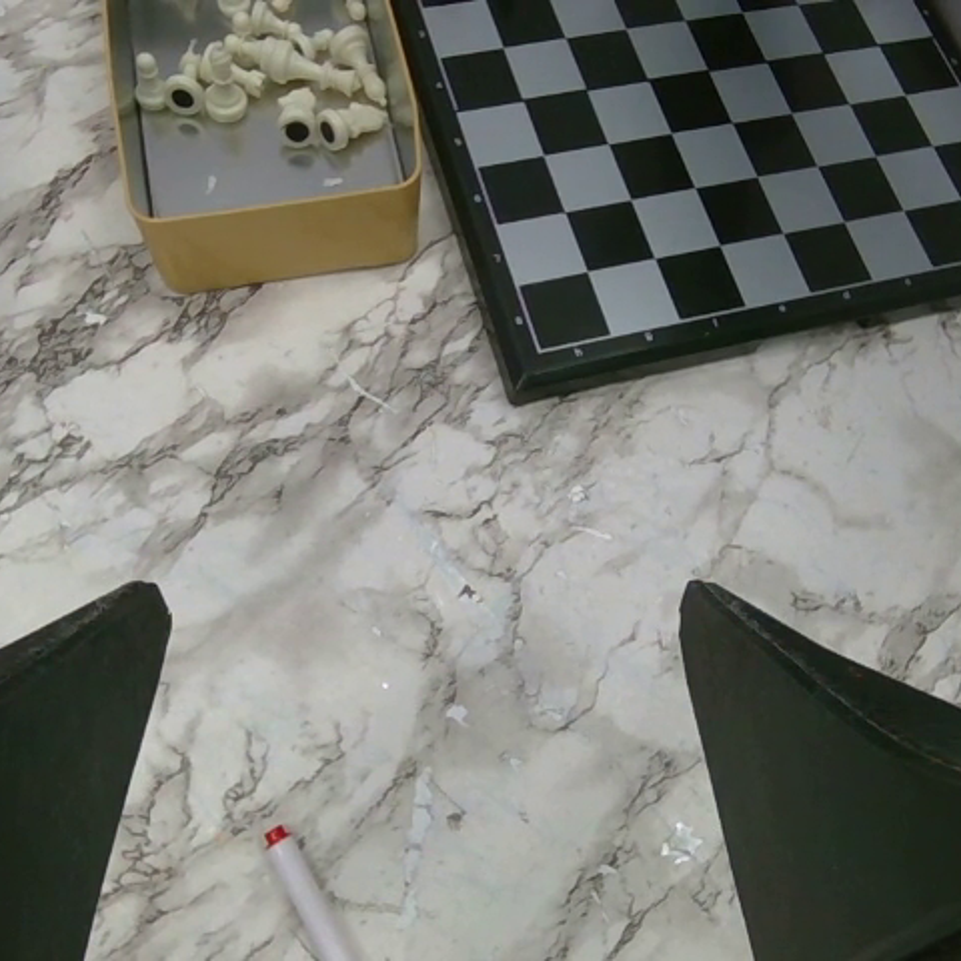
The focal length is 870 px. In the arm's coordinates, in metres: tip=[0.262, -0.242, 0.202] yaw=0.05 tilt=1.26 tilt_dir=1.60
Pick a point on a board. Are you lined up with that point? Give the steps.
Board: pixel (733, 175)
Where the gripper would land, going straight down: (401, 731)
Error right in the picture ≈ 0.147 m
Error up in the picture ≈ 0.246 m
Picture right, in the arm's axes = (cos(yaw), sin(yaw)) = (cos(0.05), sin(0.05)) = (0.999, 0.050)
Picture up, in the arm's axes = (-sin(yaw), cos(yaw)) = (-0.050, 0.999)
Move = error right × picture right + error up × picture up = 0.147 × (0.999, 0.050) + 0.246 × (-0.050, 0.999) = (0.135, 0.253) m
Target = tip + move = (0.262, -0.242) + (0.135, 0.253) = (0.397, 0.011) m
Distance to move = √(0.135² + 0.253²) = 0.287 m
Lined up (within 0.02 m)? 0.287 ≥ 0.02, so no
